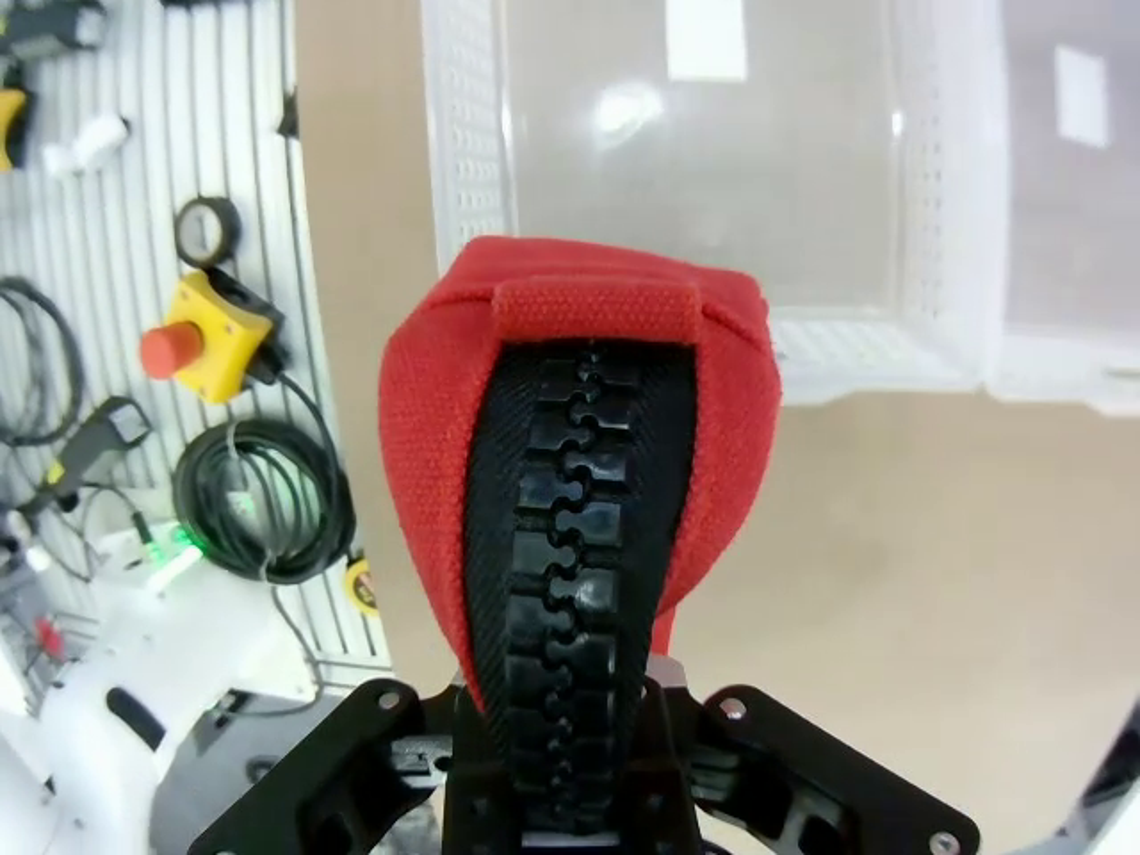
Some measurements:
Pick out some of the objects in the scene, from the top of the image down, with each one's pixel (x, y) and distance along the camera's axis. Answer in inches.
clear plastic bin: [848, 157]; 10.3 in
clear plastic bin: [1071, 330]; 10.6 in
black yellow handheld tool: [118, 424]; 18.8 in
coiled black cable: [34, 426]; 20.7 in
coiled black cable: [310, 522]; 20.0 in
yellow tape measure: [358, 583]; 20.6 in

